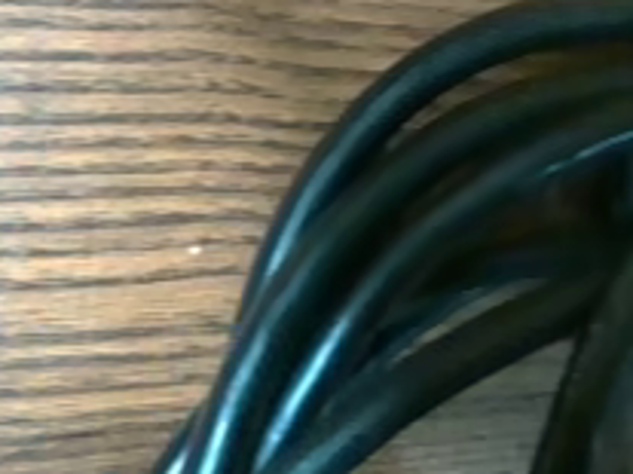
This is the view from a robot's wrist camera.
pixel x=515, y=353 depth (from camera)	92 millimeters
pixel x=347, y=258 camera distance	98 millimeters
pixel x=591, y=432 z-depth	87 millimeters
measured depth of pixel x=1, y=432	110 millimeters
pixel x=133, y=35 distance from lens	108 millimeters
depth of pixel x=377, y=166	102 millimeters
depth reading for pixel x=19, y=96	106 millimeters
